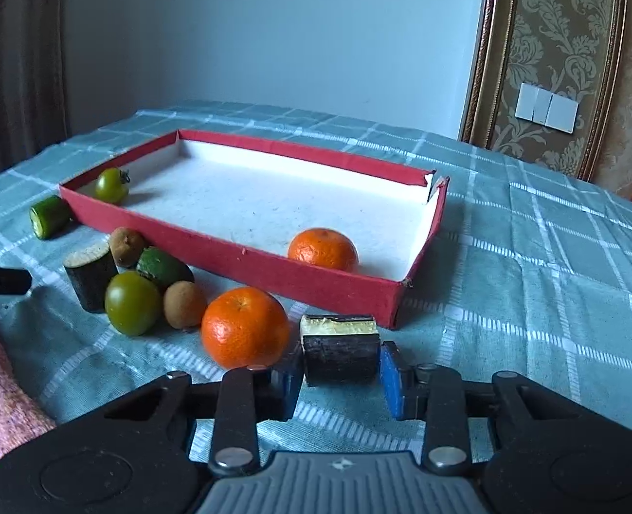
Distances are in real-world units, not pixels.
The distance from point (225, 83) to point (414, 156) is 0.625 m.
Along the camera's viewing axis, point (414, 156) is 0.485 m out.
Looking through the camera, point (327, 132) is about 0.553 m away.
The vector from point (590, 332) to point (534, 68) has a length of 0.740 m.
The range from the camera to point (310, 390) is 0.170 m.
The distance between the lens and point (225, 83) is 0.869 m.
